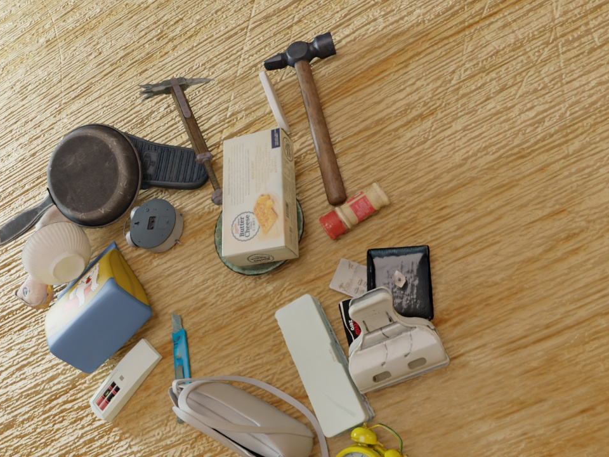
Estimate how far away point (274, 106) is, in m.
1.02
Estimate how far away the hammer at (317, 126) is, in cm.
98.3
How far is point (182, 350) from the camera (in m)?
0.93
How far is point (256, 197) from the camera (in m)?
0.89
